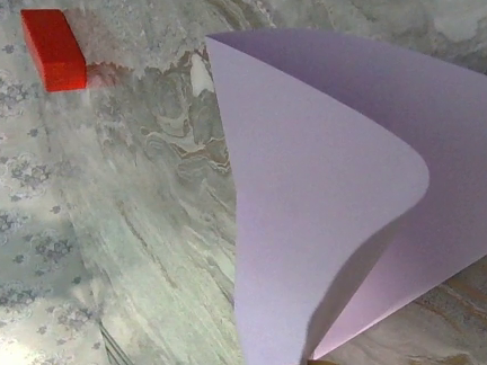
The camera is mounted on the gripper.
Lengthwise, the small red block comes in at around 6.7 centimetres.
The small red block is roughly 3.4 centimetres across.
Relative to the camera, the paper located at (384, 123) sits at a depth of 10.8 centimetres.
